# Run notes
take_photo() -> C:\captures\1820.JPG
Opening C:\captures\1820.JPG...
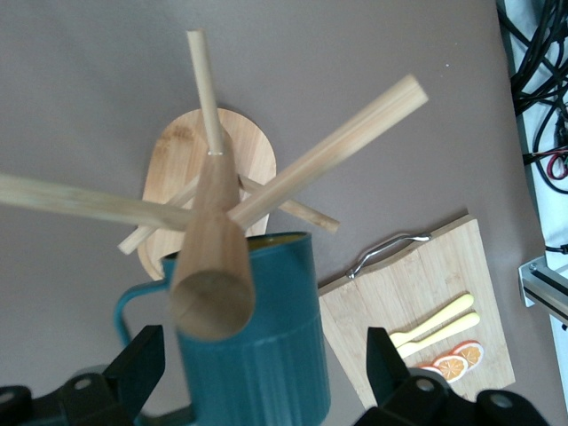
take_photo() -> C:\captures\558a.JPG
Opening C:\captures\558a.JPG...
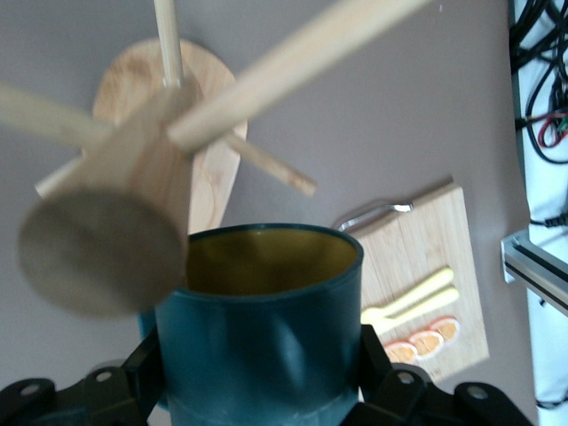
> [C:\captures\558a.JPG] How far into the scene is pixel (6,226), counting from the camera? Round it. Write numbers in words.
thirty-three centimetres
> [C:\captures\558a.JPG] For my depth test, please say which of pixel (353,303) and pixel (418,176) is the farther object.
pixel (418,176)
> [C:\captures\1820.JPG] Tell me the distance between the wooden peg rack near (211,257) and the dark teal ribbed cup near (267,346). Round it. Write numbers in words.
six centimetres
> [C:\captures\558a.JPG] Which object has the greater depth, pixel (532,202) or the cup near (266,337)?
pixel (532,202)
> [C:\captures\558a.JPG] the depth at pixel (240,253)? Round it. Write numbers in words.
sixteen centimetres
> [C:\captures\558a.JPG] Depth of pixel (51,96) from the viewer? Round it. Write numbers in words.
twenty-nine centimetres
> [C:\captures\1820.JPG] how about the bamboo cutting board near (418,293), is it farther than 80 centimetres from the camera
no
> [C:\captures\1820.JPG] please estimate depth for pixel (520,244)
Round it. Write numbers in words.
forty-seven centimetres
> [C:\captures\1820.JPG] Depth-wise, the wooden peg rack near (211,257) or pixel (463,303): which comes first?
the wooden peg rack near (211,257)
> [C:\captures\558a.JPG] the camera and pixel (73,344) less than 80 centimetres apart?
yes
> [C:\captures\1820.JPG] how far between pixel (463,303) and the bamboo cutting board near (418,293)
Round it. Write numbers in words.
seven centimetres
